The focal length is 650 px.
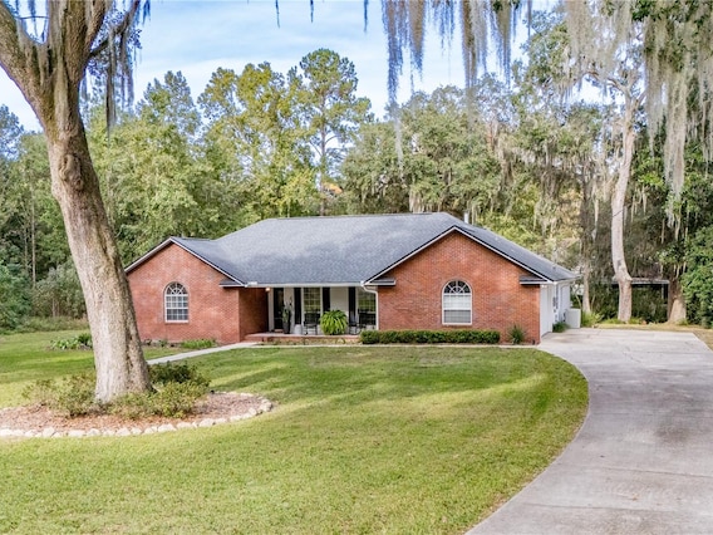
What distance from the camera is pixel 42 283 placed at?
29.5 metres

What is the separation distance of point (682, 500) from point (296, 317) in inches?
639

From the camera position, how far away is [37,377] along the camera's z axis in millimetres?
13184

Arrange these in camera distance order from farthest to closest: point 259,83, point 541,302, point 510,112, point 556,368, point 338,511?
point 259,83 → point 510,112 → point 541,302 → point 556,368 → point 338,511

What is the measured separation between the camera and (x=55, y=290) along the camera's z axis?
29208 millimetres

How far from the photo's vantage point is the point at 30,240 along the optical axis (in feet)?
113

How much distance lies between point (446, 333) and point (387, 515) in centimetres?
1335

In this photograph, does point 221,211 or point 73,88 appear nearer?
point 73,88

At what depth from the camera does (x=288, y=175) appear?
32.0 meters

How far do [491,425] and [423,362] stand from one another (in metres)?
6.30

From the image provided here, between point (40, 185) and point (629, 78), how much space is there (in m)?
26.7

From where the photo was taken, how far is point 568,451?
7057 millimetres

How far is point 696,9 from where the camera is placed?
930cm

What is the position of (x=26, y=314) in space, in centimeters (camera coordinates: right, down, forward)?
(-1409, 201, 2773)

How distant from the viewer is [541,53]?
23.7 meters

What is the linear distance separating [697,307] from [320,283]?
50.3ft

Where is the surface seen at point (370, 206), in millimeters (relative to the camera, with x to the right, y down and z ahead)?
(726, -3072, 32882)

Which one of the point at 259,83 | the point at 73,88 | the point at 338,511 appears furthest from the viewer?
the point at 259,83

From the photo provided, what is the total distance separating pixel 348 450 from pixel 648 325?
21.1 meters

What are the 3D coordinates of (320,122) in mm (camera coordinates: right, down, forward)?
(-1944, -7867, 35330)

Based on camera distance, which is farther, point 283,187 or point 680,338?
point 283,187

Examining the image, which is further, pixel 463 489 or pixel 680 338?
pixel 680 338

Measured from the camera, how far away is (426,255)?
19.0m
